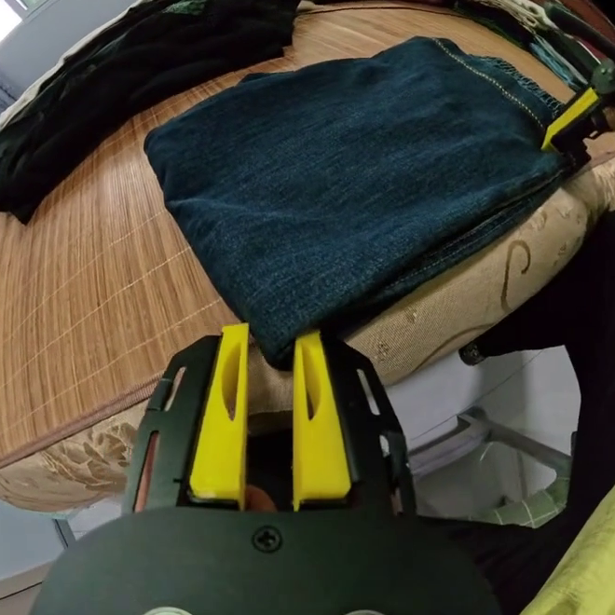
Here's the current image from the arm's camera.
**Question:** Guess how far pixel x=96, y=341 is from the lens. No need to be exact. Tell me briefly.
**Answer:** It's 232 millimetres away.

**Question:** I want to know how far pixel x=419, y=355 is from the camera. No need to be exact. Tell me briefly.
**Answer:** 278 millimetres.

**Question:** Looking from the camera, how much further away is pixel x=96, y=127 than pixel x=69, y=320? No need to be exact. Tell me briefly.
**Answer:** by 110 millimetres

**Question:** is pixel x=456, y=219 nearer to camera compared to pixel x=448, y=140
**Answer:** Yes

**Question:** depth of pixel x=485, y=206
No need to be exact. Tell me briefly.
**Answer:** It's about 195 millimetres away.

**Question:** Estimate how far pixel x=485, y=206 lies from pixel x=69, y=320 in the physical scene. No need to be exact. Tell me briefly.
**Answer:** Straight line: 464 millimetres.

